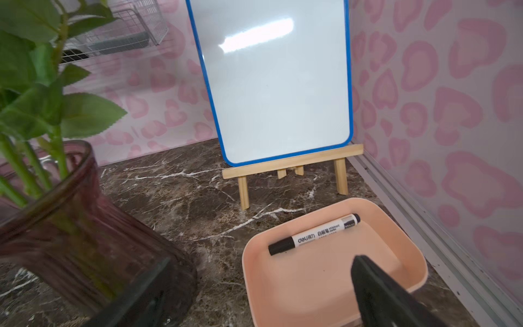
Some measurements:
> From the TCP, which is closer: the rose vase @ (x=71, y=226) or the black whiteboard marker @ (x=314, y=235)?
The rose vase.
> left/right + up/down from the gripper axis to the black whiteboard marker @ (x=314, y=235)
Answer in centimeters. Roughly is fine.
Right: 8 cm, down: 12 cm.
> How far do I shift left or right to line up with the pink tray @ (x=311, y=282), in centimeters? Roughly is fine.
Right: 7 cm.
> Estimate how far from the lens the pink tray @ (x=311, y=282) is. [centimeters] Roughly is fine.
Roughly 24 cm.
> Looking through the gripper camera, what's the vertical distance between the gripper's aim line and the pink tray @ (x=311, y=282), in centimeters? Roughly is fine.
Down: 15 cm.
